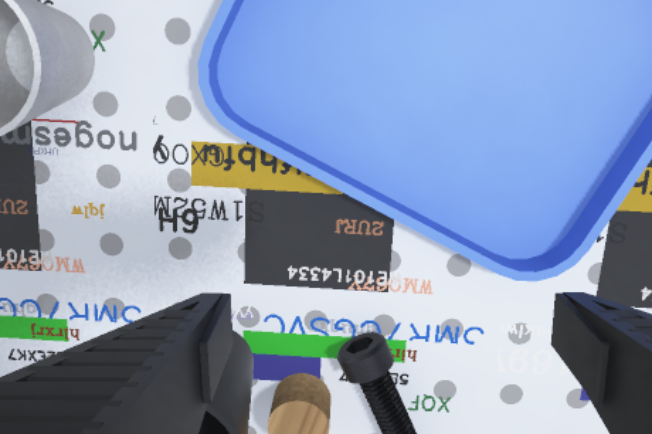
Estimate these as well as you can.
Distance from the claw tips to the bolt is estimated at 0.253 m.
Distance from the claw tips to the cylinder is estimated at 0.255 m.
Distance from the claw tips to the tray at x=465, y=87 is estimated at 0.238 m.
Distance from the claw tips to the point at x=111, y=40 is estimated at 0.278 m.
